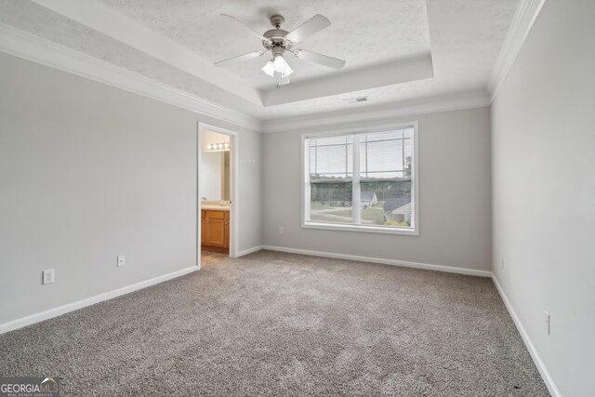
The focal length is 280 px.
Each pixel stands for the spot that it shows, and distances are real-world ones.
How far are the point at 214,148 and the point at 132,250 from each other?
3.33 meters

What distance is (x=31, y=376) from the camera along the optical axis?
1.79 meters

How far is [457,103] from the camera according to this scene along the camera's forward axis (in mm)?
3957

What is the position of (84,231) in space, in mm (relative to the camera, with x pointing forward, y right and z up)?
(2850, -2176, -332)

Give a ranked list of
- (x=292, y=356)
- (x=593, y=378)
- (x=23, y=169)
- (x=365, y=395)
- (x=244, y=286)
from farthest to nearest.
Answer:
(x=244, y=286), (x=23, y=169), (x=292, y=356), (x=365, y=395), (x=593, y=378)

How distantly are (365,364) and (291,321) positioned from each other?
84 cm

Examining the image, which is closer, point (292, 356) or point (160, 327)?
point (292, 356)

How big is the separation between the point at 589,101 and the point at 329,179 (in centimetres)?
395

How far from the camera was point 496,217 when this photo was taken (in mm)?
3398

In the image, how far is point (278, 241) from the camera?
551 centimetres

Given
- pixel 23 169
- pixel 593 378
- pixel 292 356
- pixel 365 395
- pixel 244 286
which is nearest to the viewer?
pixel 593 378

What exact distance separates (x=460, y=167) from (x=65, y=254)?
485cm

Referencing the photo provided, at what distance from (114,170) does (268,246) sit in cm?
315

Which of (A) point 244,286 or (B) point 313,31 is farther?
(A) point 244,286

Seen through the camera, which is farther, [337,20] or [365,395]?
[337,20]

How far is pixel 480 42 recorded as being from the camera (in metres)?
2.56

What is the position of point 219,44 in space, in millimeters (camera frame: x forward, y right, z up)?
(3004, -835, 1659)

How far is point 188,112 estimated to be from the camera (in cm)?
400

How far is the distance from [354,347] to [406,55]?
3190 mm

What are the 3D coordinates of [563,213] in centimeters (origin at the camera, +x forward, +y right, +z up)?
(151, 144, -8)

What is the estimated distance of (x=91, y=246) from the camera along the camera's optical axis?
9.55 feet

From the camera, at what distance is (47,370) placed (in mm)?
1840

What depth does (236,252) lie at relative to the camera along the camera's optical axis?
16.3 feet
